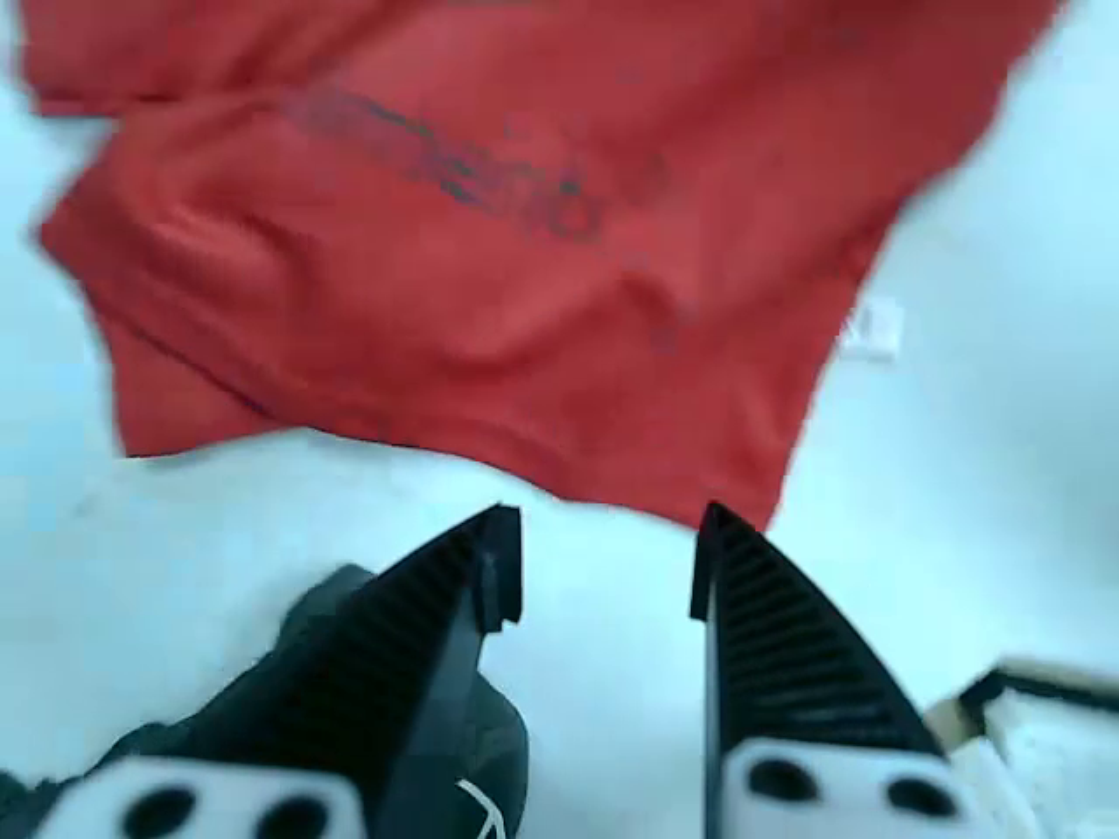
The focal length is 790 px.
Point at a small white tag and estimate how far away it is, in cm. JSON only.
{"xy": [869, 325], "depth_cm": 21.6}
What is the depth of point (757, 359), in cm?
22.0
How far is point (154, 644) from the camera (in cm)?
26.8
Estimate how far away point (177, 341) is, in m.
0.230
